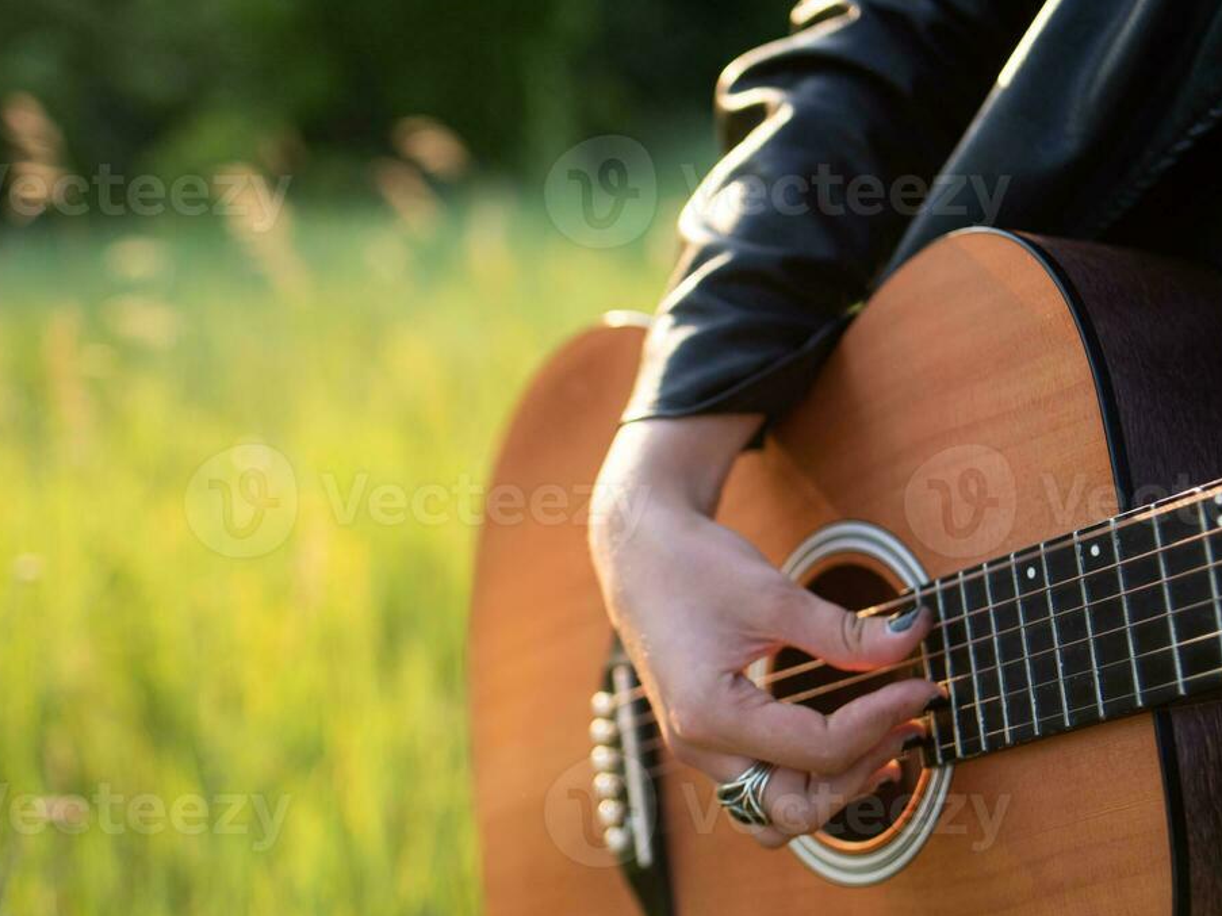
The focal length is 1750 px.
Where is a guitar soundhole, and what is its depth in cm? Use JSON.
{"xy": [845, 689], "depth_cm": 61.9}
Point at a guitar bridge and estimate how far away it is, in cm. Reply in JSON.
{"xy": [634, 798], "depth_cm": 68.7}
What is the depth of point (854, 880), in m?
0.58
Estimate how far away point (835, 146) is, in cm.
64.8
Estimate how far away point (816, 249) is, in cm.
64.0
